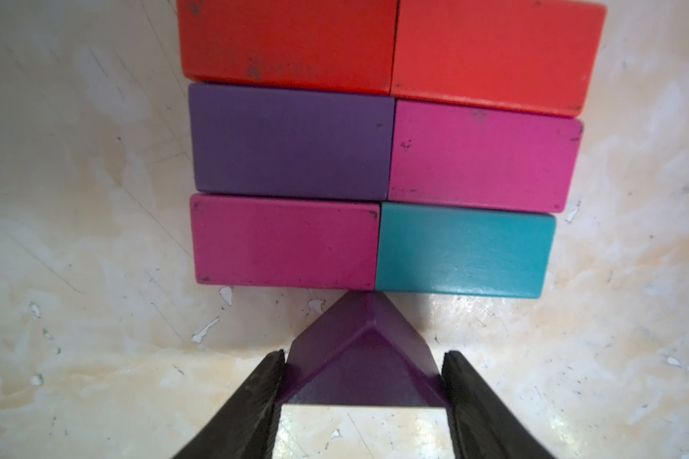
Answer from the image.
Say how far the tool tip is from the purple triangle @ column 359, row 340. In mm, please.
The gap is 27 mm.

